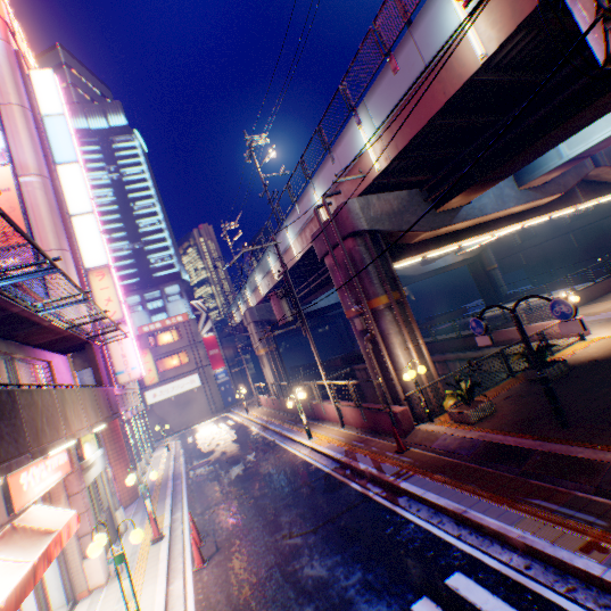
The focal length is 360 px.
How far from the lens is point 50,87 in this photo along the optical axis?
22041mm

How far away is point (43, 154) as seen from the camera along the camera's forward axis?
20.3 m

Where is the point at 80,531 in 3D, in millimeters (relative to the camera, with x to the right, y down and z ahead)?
(-6457, 6449, 10521)

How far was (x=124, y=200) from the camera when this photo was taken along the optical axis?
7222 centimetres

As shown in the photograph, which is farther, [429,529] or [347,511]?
[347,511]

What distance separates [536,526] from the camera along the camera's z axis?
6.83 m

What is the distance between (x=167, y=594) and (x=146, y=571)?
5.35 feet

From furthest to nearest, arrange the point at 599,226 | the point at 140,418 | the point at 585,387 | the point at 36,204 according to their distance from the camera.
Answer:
the point at 599,226 > the point at 140,418 > the point at 36,204 > the point at 585,387

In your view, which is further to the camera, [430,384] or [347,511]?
[430,384]

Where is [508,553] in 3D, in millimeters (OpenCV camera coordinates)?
(3538, 4325, 6720)

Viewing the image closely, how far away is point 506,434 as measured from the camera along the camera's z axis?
34.1ft

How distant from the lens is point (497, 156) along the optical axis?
12.9 metres

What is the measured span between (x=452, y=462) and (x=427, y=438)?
193cm

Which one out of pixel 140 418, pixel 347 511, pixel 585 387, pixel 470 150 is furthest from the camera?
pixel 140 418

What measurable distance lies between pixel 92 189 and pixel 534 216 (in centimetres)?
7704

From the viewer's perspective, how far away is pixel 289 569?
28.0ft

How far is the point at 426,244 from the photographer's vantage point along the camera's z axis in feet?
57.3

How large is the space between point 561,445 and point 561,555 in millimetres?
3353

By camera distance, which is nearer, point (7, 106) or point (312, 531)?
point (312, 531)

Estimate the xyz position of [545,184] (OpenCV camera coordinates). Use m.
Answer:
(12.35, -6.26, 18.92)

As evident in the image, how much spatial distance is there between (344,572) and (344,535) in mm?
1347

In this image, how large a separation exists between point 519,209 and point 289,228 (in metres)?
12.6

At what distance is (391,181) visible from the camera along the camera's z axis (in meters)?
14.7
